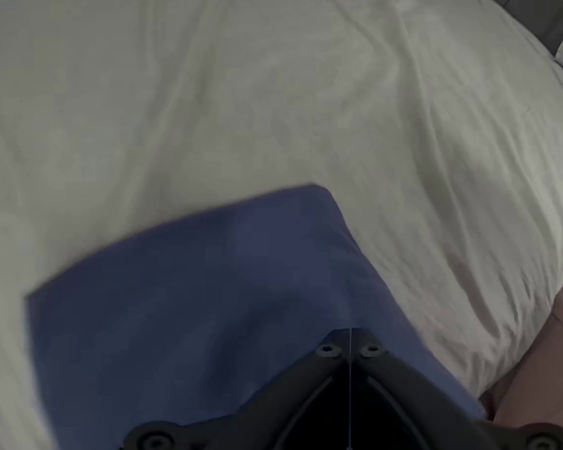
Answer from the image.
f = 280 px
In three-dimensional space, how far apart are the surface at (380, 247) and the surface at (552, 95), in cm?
57.2
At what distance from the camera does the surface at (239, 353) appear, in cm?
15.1
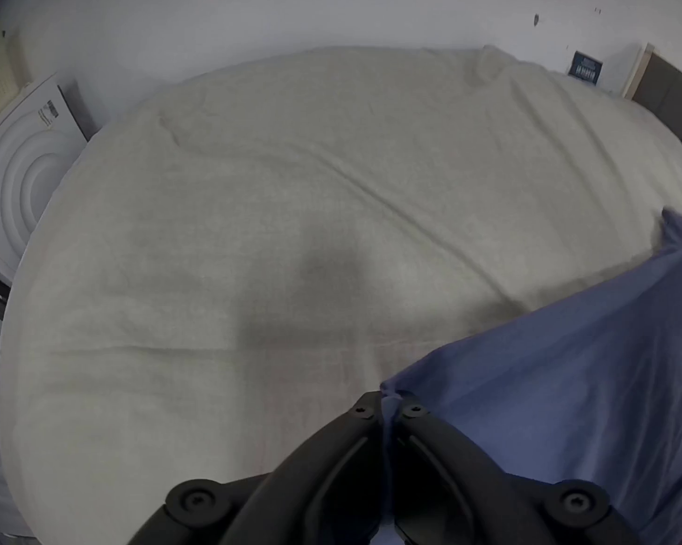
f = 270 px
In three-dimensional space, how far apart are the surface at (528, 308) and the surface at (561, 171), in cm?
22.0
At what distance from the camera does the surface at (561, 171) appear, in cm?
23.9
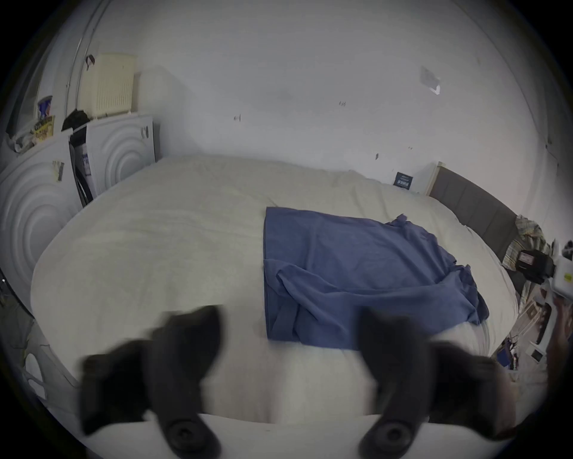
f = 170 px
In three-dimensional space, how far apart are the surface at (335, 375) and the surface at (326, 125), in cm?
116.8
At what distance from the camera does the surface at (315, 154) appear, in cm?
104.7
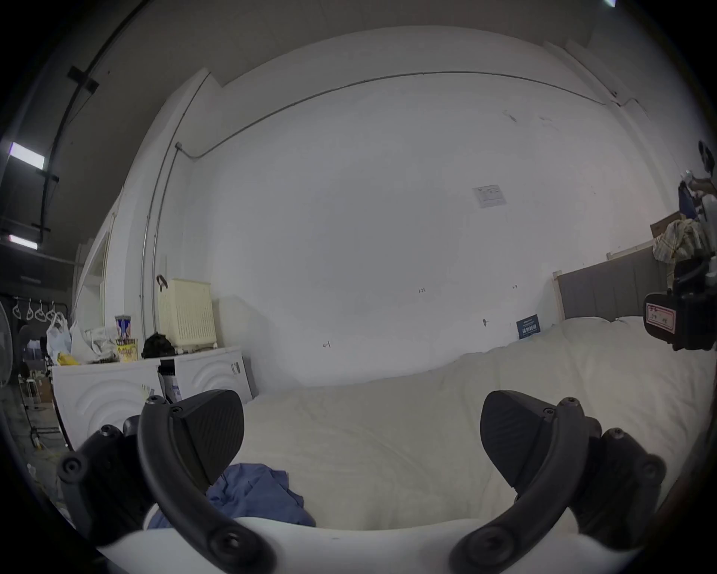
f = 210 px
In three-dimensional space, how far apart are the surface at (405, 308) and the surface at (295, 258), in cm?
80.3
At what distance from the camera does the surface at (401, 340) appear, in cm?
121.0
